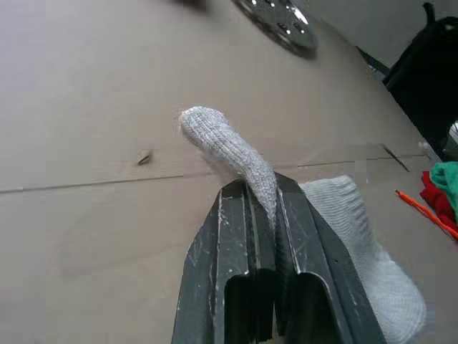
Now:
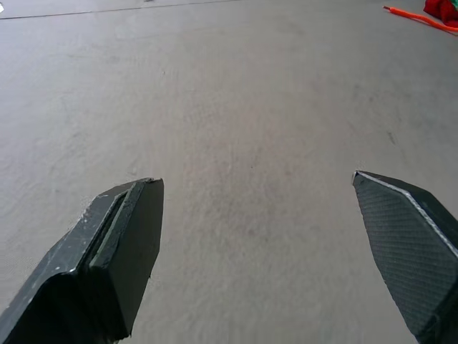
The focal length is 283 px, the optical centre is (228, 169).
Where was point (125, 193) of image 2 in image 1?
on the gripper
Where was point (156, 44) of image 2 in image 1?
[153, 322]
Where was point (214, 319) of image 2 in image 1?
out of view
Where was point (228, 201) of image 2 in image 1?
out of view
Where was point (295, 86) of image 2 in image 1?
out of view
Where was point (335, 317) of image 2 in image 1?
out of view
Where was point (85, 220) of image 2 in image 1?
on the gripper
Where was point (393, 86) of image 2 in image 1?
out of view
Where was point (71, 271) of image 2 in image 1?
on the gripper
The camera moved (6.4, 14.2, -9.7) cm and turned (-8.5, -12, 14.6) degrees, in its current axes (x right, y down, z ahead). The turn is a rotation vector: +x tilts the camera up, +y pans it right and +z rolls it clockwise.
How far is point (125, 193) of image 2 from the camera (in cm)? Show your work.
In image 1: it moves with the camera, so can't triangulate
Depth by eye ≈ 7.8 cm
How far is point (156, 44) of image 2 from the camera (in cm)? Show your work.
In image 1: (153, 322)
Lens distortion: small
With the camera's turn undone = (153, 322) rotated by (8.5, 12, -14.6) degrees = (248, 275)
Disparity in y = 275 - 44 = 231 px
Pixels from centre = 275 - 169 = 106 px
Depth = (focal length * move down - pixels from centre * move ahead) / disparity = (283 * 14.2 - 106 * (-9.7)) / 231 = (4018.6 - (-1028.2)) / 231 = 5046.8 / 231 = 21.8 cm
